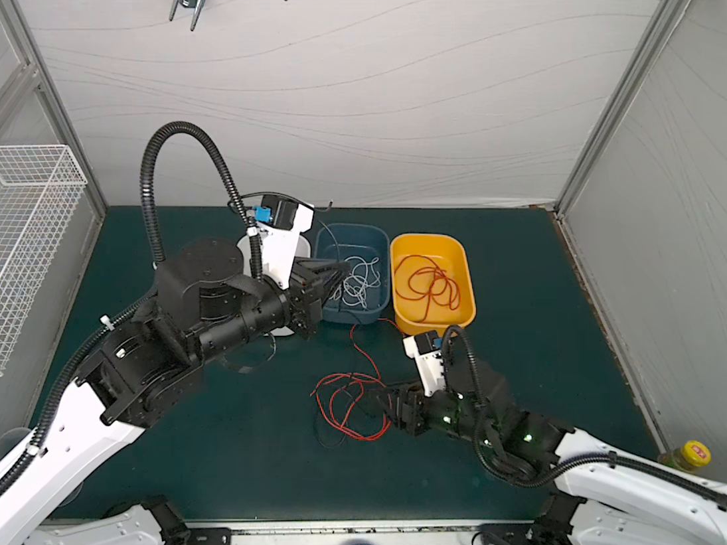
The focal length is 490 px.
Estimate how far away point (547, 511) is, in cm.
68.0
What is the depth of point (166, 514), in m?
0.679
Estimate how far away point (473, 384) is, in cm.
59.1
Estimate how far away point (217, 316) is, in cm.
43.0
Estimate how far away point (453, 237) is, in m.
1.102
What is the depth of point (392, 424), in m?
0.728
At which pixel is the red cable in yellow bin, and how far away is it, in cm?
(417, 276), 109.8 cm
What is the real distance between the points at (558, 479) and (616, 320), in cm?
65.3
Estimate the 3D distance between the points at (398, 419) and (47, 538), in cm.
45.7
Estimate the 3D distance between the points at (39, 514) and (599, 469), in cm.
56.2
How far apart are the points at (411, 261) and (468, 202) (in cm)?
27.4
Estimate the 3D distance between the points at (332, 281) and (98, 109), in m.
0.765
